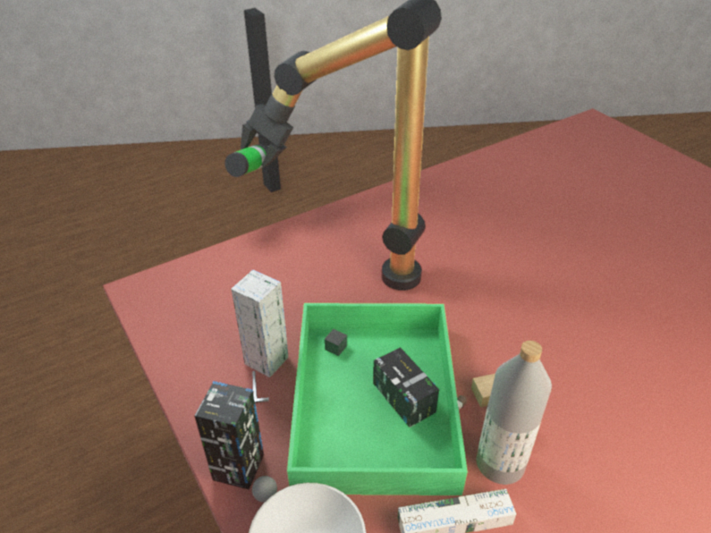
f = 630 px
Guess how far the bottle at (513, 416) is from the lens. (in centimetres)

About 98.8 cm.

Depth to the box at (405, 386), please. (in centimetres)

About 118.2 cm.

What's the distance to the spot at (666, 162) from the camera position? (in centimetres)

About 192.2 cm.

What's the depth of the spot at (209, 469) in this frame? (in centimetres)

About 109.7 cm.

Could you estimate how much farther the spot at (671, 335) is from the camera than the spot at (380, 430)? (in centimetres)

About 18.7 cm.

